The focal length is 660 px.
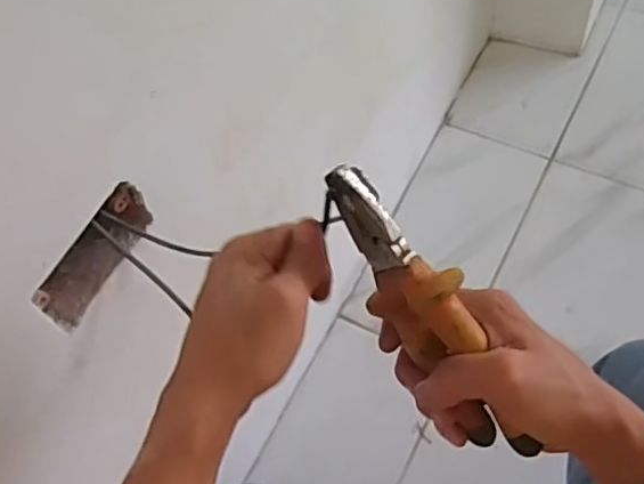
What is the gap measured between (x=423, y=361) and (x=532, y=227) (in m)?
0.69

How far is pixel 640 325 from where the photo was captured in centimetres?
92.7

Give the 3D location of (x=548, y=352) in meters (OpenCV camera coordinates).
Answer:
(0.121, 0.059, 0.347)

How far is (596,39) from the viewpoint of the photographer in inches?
48.48

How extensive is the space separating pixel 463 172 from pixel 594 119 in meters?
0.27

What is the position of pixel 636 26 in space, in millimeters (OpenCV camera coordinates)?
(595, -407, 1219)

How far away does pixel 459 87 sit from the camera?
4.004 feet

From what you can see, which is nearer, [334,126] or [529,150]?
[334,126]

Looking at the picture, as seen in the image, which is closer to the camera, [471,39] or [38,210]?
[38,210]

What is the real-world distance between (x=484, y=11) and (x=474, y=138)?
10.64 inches

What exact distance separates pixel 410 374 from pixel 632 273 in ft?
2.28

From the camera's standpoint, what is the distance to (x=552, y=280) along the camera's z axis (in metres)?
0.98

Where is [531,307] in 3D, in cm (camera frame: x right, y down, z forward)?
(31.3, 9.8, 97.0)

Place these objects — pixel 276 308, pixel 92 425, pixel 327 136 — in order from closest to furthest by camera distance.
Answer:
pixel 276 308 < pixel 92 425 < pixel 327 136

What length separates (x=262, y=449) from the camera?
0.89 m

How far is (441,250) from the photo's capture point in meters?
1.03

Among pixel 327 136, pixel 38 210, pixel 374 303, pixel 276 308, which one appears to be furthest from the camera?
pixel 327 136

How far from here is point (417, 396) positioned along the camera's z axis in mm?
380

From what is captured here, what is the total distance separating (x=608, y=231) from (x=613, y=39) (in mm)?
445

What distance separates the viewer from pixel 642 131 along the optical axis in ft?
3.70

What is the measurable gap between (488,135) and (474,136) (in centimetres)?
2.5

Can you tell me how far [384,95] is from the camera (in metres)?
0.84

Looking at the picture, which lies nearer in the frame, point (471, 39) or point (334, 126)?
point (334, 126)
